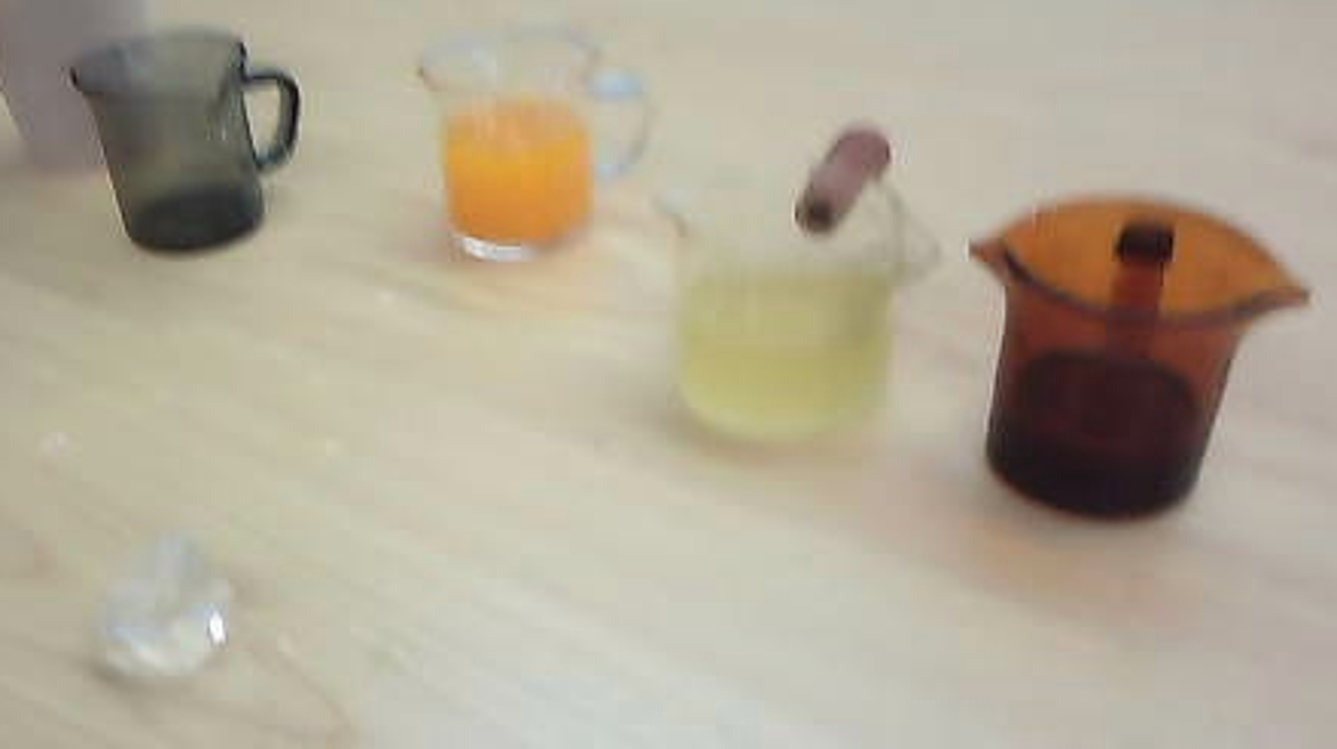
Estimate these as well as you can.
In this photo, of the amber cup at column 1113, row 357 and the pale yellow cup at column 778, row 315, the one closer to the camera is the amber cup.
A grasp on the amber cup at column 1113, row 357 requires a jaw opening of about 6 centimetres.
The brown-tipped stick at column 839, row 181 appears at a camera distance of 40 centimetres.
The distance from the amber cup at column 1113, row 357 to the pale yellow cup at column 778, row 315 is 8 centimetres.
